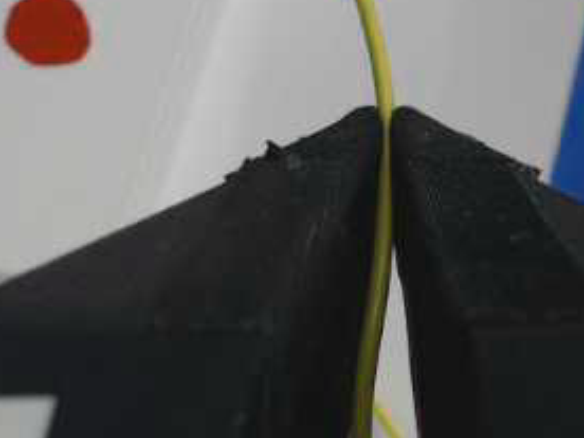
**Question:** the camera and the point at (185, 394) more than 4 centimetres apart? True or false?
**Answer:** True

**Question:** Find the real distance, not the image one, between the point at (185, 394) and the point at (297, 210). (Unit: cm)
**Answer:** ~3.7 centimetres

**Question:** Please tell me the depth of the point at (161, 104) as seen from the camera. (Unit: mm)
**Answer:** ~267 millimetres

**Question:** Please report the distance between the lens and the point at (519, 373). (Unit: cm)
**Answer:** ~7.4 centimetres

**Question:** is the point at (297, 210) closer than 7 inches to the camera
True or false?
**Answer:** True

